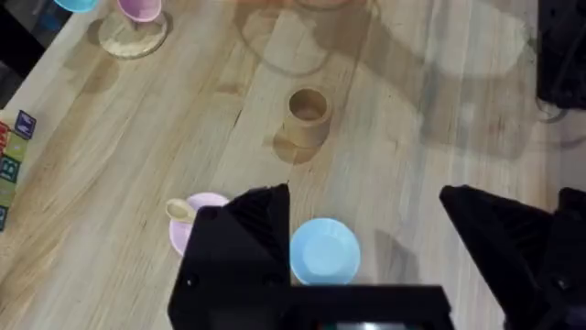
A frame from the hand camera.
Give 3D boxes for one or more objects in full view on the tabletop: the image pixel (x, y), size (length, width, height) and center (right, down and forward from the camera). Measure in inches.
- wooden cup: [307, 120]; [2.3, 2.0, 2.3]; [0.8, -2.1, 16.1] in

